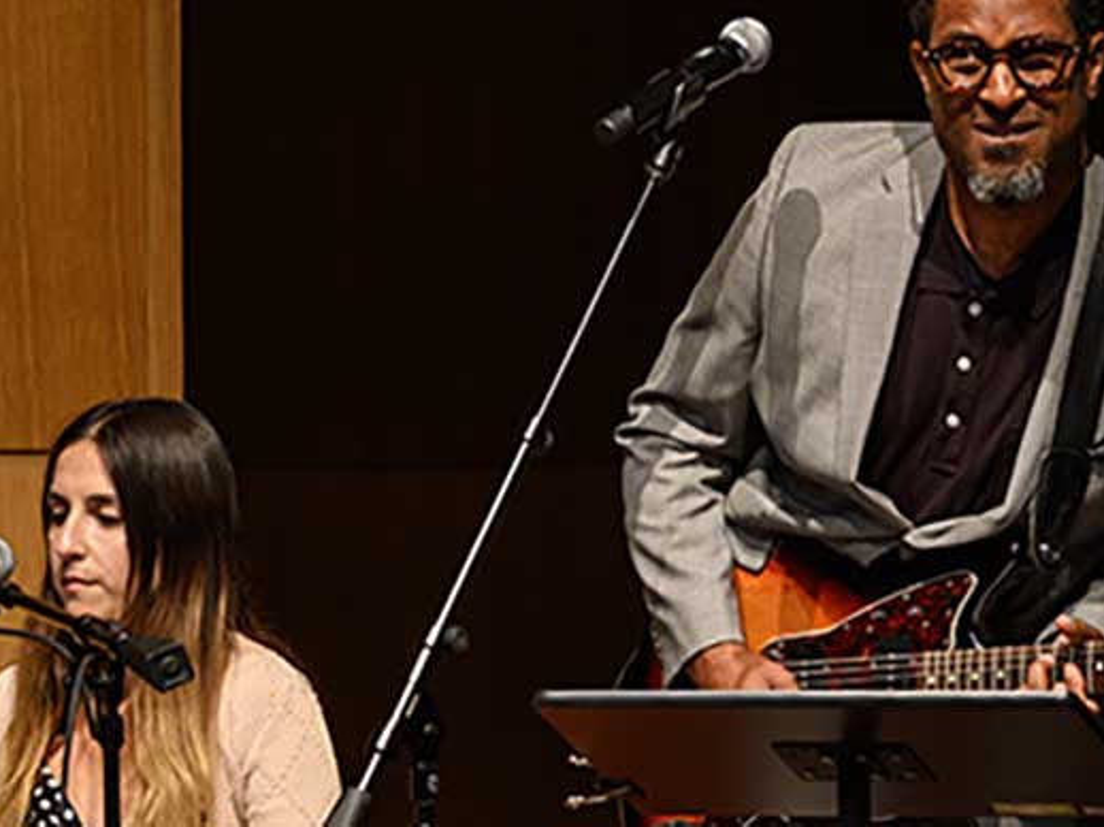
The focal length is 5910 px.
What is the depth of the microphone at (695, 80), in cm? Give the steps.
Edge pixels: (606, 143), (769, 27)
Actual size parallel to the image plane ≈ 25.7 cm
Size in pixels = sqrt((769 - 606)^2 + (143 - 27)^2) = 200 px
Distance from the camera = focal length * actual size / size in pixels = 5910 * 25.7 / 200 = 759.4 cm
